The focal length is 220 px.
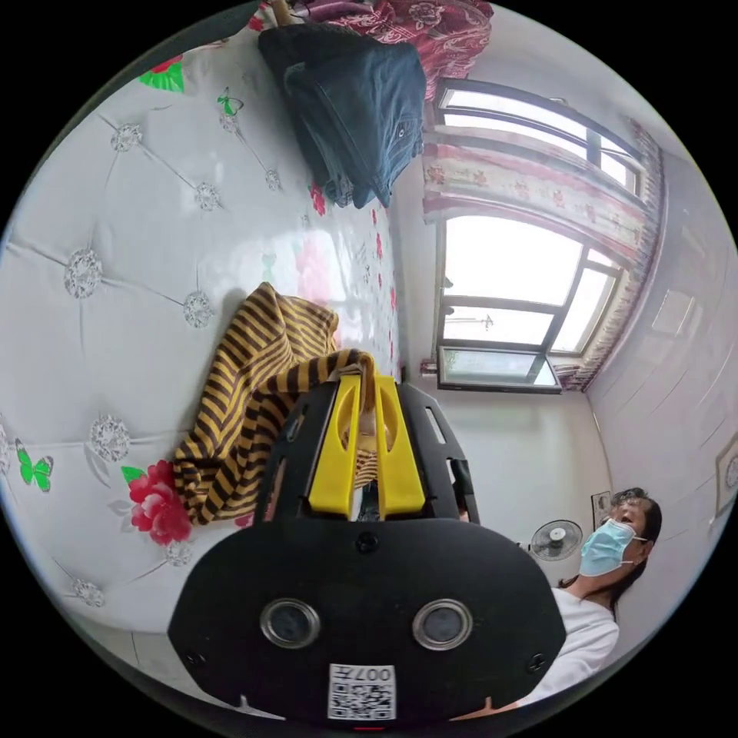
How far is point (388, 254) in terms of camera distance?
1160mm

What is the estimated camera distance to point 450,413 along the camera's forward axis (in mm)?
2164

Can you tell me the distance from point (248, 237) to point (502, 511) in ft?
7.831

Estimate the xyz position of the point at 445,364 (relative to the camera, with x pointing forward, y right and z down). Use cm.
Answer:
(217.2, 77.8, -11.9)

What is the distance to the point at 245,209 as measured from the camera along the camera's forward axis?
0.184 m

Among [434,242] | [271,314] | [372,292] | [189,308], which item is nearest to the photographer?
[189,308]

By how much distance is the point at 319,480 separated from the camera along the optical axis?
0.067 m

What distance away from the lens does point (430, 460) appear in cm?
7.4

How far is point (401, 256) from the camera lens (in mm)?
1428

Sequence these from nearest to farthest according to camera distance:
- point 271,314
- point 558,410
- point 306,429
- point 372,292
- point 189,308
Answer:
1. point 306,429
2. point 189,308
3. point 271,314
4. point 372,292
5. point 558,410

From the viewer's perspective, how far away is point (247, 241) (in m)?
0.200

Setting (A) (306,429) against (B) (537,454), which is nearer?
(A) (306,429)

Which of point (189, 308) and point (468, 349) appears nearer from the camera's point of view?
point (189, 308)

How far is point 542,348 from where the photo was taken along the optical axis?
200.1cm

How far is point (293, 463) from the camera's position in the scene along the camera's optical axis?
0.070m

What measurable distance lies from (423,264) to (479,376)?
137.4 centimetres

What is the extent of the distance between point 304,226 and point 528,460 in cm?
245.2

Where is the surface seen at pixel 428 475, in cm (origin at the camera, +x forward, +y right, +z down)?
(6.9, 2.0, 3.5)

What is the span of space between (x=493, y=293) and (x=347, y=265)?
5.911ft

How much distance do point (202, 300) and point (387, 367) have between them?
1.078 metres

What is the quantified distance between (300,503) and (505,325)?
2.527 meters

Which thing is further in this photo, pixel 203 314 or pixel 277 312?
pixel 277 312

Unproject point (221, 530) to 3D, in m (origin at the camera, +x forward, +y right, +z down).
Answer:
(0.160, -0.159, 0.165)
